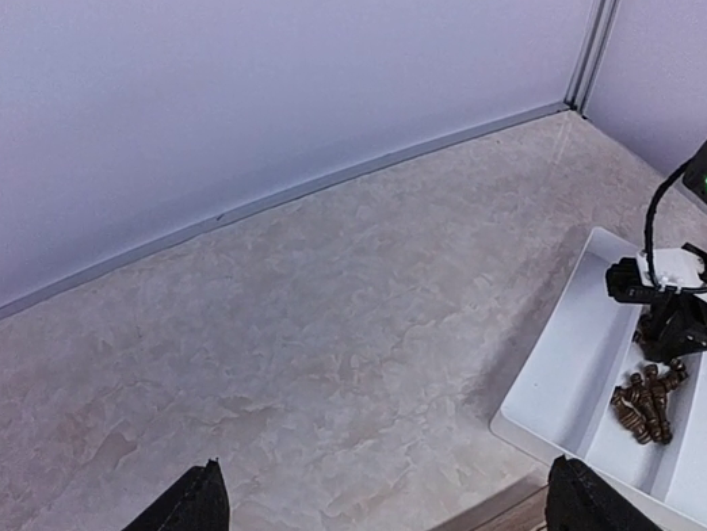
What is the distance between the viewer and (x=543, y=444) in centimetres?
33.4

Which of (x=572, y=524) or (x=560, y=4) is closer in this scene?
(x=572, y=524)

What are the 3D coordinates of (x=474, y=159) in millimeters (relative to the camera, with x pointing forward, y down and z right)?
(607, -140, 159)

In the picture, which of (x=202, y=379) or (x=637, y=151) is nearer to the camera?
(x=202, y=379)

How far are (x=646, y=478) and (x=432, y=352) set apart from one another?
22.6cm

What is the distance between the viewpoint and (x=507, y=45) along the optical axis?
601 mm

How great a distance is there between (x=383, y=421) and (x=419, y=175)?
0.321 meters

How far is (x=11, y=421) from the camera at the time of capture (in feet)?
1.132

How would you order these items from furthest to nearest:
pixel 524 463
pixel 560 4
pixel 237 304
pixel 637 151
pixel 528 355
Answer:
pixel 637 151 → pixel 560 4 → pixel 237 304 → pixel 528 355 → pixel 524 463

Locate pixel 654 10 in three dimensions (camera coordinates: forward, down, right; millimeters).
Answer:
(567, -398, 466)

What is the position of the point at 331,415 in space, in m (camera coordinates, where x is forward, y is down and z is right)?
(0.375, 0.121, -0.019)

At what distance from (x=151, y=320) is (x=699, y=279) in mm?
491

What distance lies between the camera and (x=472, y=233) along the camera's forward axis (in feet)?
1.693

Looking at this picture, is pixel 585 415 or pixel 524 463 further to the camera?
pixel 585 415

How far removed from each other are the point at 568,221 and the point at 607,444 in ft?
0.918

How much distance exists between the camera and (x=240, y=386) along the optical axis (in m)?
0.389

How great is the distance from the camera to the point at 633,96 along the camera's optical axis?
2.220ft

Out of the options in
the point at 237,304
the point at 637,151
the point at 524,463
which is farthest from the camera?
the point at 637,151

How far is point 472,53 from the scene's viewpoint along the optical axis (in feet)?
1.906

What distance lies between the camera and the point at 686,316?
335mm

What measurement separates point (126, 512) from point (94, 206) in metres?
0.300

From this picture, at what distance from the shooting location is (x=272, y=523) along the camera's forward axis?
1.032 ft

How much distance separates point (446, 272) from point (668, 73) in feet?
1.704
